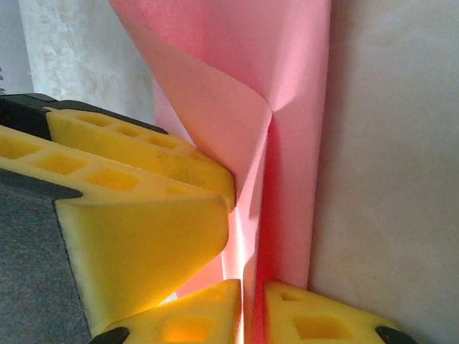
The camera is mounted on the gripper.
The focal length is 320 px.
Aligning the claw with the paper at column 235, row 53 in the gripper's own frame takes 0.6 cm to the left and 6.5 cm up.
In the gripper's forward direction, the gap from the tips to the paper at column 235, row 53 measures 2.9 cm.
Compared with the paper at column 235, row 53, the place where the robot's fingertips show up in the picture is lower.
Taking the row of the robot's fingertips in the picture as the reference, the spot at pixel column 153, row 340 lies below it.
